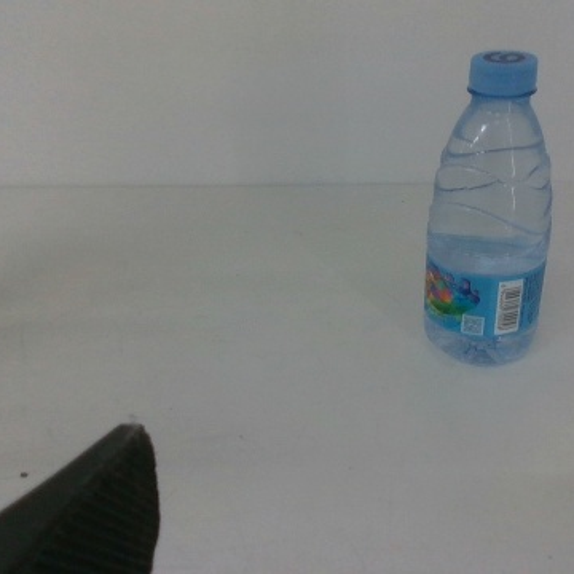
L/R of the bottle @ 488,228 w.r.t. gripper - right
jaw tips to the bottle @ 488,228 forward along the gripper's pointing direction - 24.9 cm
